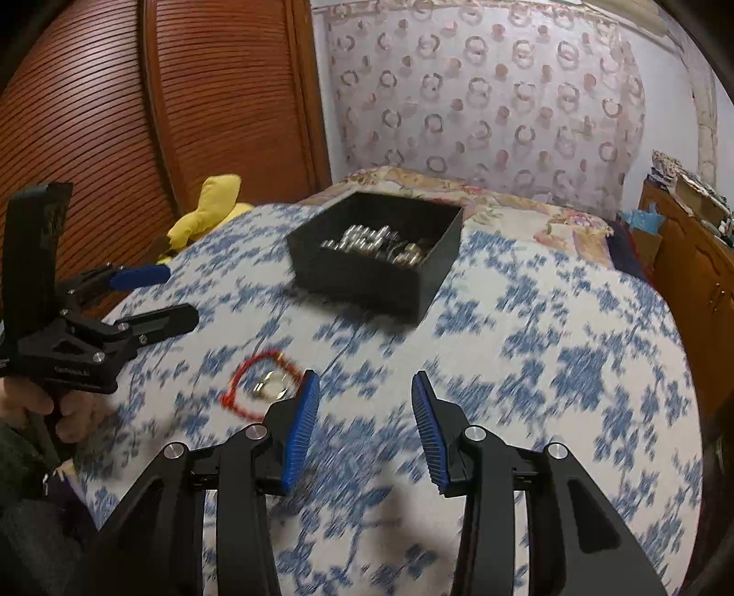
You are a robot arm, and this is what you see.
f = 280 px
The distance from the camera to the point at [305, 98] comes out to 105 cm.
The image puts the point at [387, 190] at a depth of 122 cm.
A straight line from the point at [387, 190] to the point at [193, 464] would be 131 cm long.
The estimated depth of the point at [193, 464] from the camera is 6 cm.
